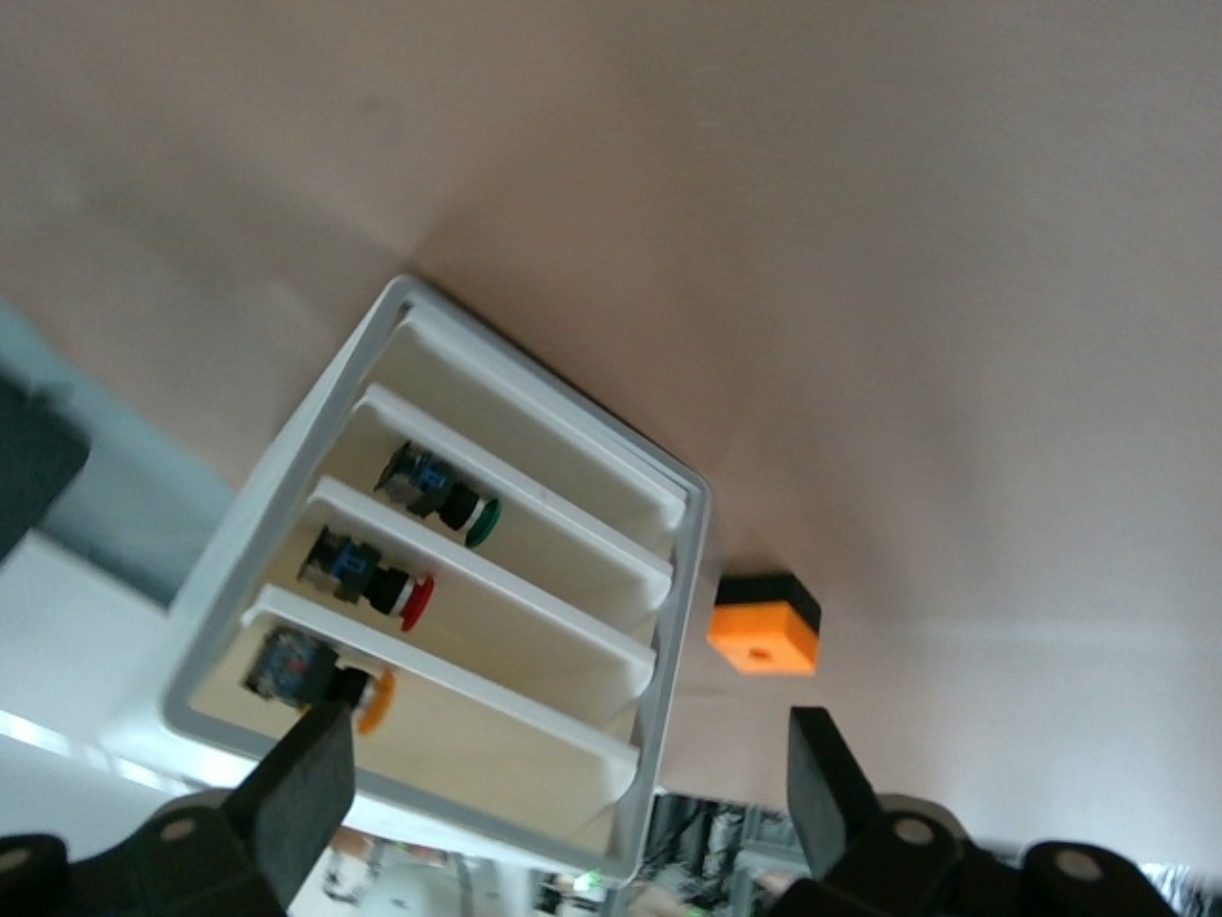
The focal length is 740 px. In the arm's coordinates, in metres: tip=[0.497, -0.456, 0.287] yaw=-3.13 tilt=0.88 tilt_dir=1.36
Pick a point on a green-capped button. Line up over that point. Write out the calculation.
Green-capped button: at (451, 503)
Where the gripper would land: (750, 93)
Offset right in the picture ≈ -0.154 m
Offset up in the picture ≈ -0.237 m
Picture right, in the arm's axes = (cos(yaw), sin(yaw)) = (cos(-3.13), sin(-3.13)) = (-1.000, -0.012)
Picture up, in the arm's axes = (-sin(yaw), cos(yaw)) = (0.012, -1.000)
Move = offset right × picture right + offset up × picture up = -0.154 × (-1.000, -0.012) + (-0.237) × (0.012, -1.000) = (0.151, 0.239) m
New position = tip + move = (0.497, -0.456) + (0.151, 0.239) = (0.648, -0.217) m
Length of the move = √(0.151² + 0.239²) = 0.283 m
Lined up to begin with (within 0.02 m)? 0.283 ≥ 0.02, so no
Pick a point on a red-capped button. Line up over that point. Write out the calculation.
Red-capped button: at (382, 583)
Where the gripper would land: (750, 93)
Offset right in the picture ≈ -0.176 m
Offset up in the picture ≈ -0.242 m
Picture right, in the arm's axes = (cos(yaw), sin(yaw)) = (cos(-3.13), sin(-3.13)) = (-1.000, -0.012)
Picture up, in the arm's axes = (-sin(yaw), cos(yaw)) = (0.012, -1.000)
Move = offset right × picture right + offset up × picture up = -0.176 × (-1.000, -0.012) + (-0.242) × (0.012, -1.000) = (0.173, 0.244) m
New position = tip + move = (0.497, -0.456) + (0.173, 0.244) = (0.670, -0.212) m
Length of the move = √(0.173² + 0.244²) = 0.299 m
Lined up to begin with (within 0.02 m)? 0.299 ≥ 0.02, so no
